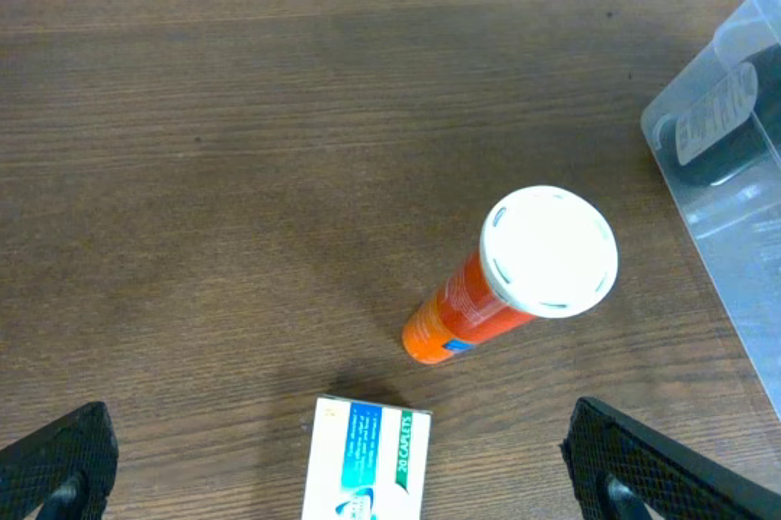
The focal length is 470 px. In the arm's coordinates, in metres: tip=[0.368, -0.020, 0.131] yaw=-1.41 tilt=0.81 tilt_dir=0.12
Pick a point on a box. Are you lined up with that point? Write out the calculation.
Box: at (370, 455)
Where the gripper would land if lowered vertically: (333, 431)
Offset right in the picture ≈ 0.016 m
Offset up in the picture ≈ -0.010 m
Picture right, in the arm's axes = (cos(yaw), sin(yaw)) = (cos(-1.41), sin(-1.41)) = (0.160, -0.987)
Picture up, in the arm's axes = (-sin(yaw), cos(yaw)) = (0.987, 0.160)
Move = offset right · picture right + offset up · picture up = 0.016 · (0.160, -0.987) + (-0.010) · (0.987, 0.160) = (-0.007, -0.017) m
New position = tip + move = (0.368, -0.020) + (-0.007, -0.017) = (0.361, -0.037) m
Length of the move = √((-0.007)² + (-0.017)²) = 0.018 m
Lined up (within 0.02 m)? 0.018 < 0.02, so yes
